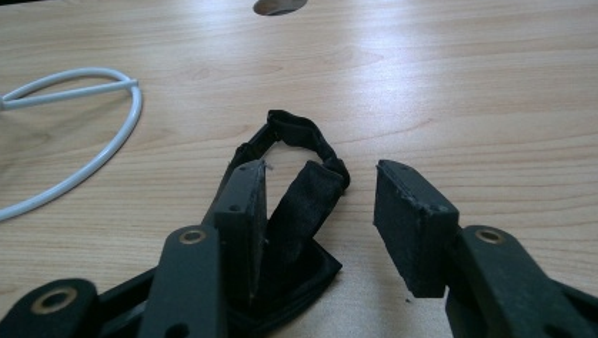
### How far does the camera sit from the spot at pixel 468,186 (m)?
About 0.133 m.

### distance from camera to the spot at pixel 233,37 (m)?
Around 0.247 m.

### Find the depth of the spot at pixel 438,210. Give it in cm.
That's 6.9 cm.

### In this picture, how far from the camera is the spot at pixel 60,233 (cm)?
That's 14.7 cm.

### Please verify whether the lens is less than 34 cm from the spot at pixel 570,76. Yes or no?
Yes

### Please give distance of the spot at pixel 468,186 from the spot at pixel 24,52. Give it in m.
Looks like 0.381 m.

